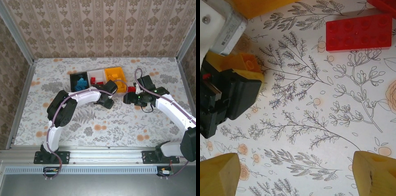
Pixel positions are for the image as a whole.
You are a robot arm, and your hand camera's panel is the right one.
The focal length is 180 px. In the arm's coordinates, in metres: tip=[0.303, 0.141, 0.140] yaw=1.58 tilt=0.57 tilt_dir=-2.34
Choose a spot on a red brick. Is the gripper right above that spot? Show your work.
Red brick: at (358, 30)
Spot straight below the gripper: (339, 117)
Gap right in the image ≈ 0.025 m
Gap up in the image ≈ 0.094 m
Image right, in the arm's axes = (cos(yaw), sin(yaw)) = (cos(1.58), sin(1.58)) = (-0.009, 1.000)
Image up, in the arm's axes = (-sin(yaw), cos(yaw)) = (-1.000, -0.009)
Move = gap right * image right + gap up * image up = 0.025 * (-0.009, 1.000) + 0.094 * (-1.000, -0.009) = (-0.094, 0.024) m
Goal = tip + move = (0.303, 0.141) + (-0.094, 0.024) = (0.209, 0.165) m
Distance to move = sqrt((-0.094)^2 + 0.024^2) = 0.097 m
Lined up (within 0.02 m)? 0.097 >= 0.02, so no
